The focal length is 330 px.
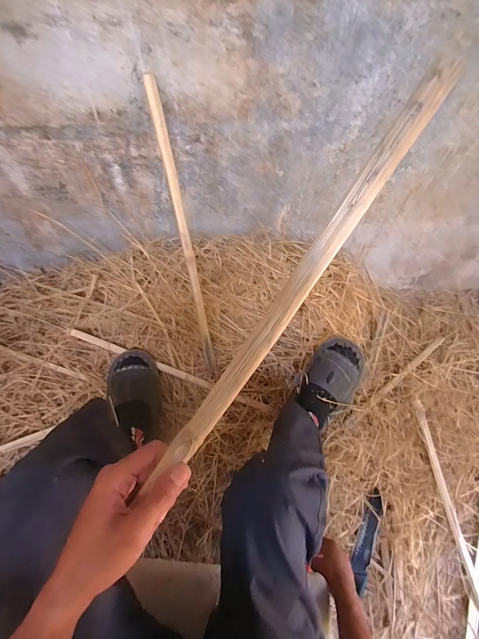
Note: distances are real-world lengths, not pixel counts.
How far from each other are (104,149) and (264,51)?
15.09 inches

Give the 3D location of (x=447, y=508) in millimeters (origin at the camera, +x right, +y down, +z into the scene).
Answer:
(503, 458, 796)

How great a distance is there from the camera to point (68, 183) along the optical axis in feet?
2.601

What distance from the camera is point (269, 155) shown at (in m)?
0.748

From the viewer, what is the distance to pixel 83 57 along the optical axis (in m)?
0.575

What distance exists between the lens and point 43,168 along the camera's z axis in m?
0.757

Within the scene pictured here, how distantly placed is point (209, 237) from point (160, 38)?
0.449m

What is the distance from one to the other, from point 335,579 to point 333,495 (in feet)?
0.651

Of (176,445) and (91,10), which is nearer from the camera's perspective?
(176,445)

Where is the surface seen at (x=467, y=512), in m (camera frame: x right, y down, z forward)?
(0.567, 0.479, 0.817)

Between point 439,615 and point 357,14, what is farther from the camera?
point 439,615

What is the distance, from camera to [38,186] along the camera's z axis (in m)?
0.798

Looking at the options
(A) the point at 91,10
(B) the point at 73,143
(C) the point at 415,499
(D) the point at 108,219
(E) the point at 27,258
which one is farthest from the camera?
(E) the point at 27,258

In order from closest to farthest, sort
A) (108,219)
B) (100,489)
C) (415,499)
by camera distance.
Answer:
(100,489), (415,499), (108,219)

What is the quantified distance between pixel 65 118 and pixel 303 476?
2.575ft

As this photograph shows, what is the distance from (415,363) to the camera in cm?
97.5

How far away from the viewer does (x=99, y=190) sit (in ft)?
2.660

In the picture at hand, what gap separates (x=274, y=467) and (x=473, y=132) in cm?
77.7

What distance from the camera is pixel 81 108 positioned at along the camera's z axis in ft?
2.120

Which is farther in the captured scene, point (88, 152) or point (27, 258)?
point (27, 258)

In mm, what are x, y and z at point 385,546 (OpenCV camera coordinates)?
(341, 533, 771)

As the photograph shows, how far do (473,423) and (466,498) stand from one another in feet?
0.641

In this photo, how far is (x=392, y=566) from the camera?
29.60 inches
